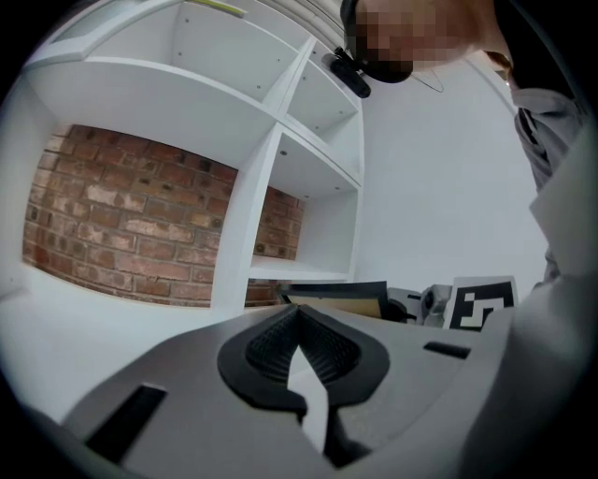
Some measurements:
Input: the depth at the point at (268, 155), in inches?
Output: 7.6 in
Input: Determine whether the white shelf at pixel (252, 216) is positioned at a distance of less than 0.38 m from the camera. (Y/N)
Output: Y
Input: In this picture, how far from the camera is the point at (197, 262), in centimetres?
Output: 38.3 cm
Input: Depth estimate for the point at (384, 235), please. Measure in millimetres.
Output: 594 mm
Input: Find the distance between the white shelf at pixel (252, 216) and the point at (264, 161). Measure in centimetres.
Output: 8.5 cm
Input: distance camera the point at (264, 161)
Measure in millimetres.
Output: 190 mm
